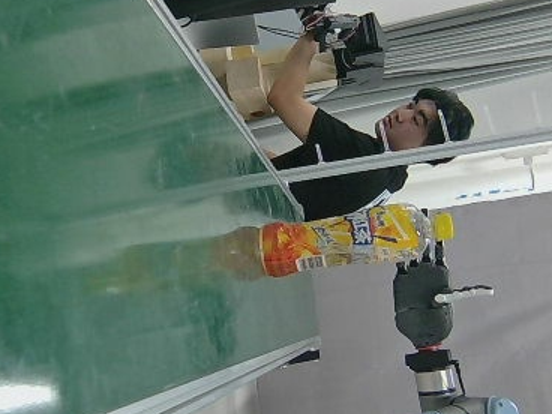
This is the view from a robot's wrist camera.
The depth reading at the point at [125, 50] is 42.5 cm.
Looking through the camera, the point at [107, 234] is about 34.3 cm away.
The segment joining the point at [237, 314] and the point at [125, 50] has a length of 33.3 cm.
